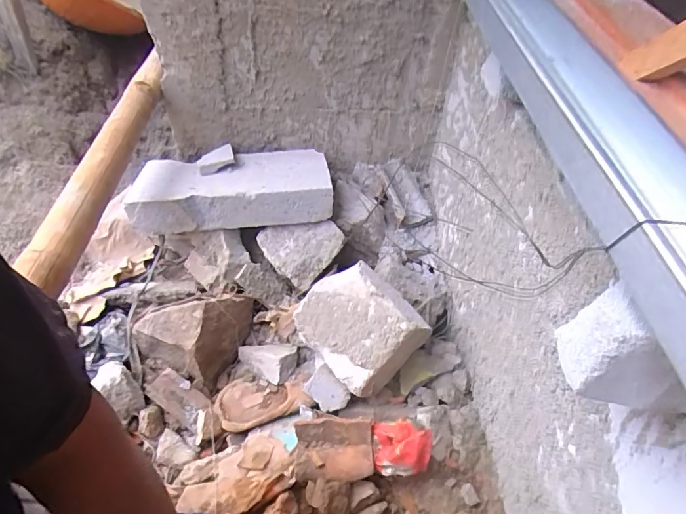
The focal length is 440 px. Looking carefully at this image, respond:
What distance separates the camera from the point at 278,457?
657 mm

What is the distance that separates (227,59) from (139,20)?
26.3cm

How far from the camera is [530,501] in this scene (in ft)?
1.744

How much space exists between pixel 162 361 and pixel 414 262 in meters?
0.516

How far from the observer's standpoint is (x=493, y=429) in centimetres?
65.0

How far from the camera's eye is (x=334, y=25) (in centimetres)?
74.4

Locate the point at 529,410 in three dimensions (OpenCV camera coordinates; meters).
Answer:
(0.230, 0.189, 0.548)

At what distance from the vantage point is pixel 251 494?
614 millimetres

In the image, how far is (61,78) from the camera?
0.918 meters

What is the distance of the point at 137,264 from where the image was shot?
2.910 feet

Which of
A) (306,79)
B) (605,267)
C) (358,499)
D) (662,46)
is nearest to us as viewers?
(662,46)

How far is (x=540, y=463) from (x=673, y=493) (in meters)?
0.194

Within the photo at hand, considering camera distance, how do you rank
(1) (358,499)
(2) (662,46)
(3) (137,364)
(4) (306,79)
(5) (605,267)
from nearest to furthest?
(2) (662,46), (5) (605,267), (1) (358,499), (3) (137,364), (4) (306,79)

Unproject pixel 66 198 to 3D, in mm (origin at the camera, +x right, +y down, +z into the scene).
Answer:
(-353, -75, 568)

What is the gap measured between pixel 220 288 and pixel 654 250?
0.701 m

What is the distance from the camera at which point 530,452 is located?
0.535 metres

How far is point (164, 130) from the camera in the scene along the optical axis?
3.490 feet

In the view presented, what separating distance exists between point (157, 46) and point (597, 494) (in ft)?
2.885

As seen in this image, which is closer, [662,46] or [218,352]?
[662,46]

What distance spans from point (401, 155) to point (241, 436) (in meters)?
0.641

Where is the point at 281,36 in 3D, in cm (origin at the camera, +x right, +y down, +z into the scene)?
(-10.6, -38.1, 76.7)

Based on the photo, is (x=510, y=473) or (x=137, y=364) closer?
(x=510, y=473)

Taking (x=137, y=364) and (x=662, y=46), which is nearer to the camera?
(x=662, y=46)
